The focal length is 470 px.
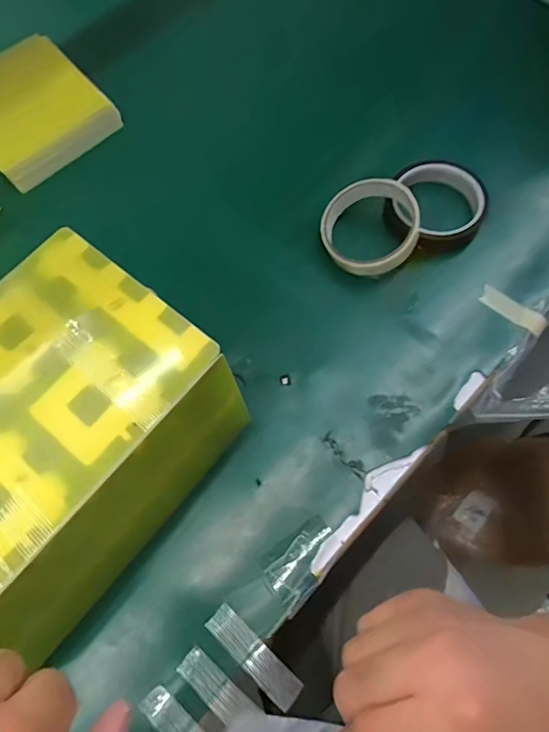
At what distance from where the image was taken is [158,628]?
34.4 cm

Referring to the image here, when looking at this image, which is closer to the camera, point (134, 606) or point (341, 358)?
point (134, 606)

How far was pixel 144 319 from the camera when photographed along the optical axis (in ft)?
0.894

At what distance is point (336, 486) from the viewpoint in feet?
1.212

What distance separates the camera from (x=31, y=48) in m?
0.513

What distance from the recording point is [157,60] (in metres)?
0.659

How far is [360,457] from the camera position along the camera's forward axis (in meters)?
0.375

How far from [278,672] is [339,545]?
94mm

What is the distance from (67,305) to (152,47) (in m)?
0.549

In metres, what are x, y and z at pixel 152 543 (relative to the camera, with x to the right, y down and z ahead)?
(-0.093, 0.135, 0.360)

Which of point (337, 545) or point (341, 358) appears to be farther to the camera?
point (341, 358)

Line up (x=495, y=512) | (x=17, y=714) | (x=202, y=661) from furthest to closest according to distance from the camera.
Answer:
(x=495, y=512), (x=202, y=661), (x=17, y=714)

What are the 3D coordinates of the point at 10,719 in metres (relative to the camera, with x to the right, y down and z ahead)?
(-0.081, 0.109, 0.145)

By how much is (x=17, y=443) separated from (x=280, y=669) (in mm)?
232

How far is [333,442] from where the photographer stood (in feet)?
1.255

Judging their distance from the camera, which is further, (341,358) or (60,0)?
(60,0)

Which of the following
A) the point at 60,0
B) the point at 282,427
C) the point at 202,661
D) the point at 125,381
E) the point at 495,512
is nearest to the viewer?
the point at 125,381

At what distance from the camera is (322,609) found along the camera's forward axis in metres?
0.606

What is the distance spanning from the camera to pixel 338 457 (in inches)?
14.85

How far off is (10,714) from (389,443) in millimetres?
291

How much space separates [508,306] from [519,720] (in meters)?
0.312

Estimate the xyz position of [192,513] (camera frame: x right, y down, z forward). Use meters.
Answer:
(-0.064, 0.115, 0.366)

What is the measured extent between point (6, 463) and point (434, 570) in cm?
52.3
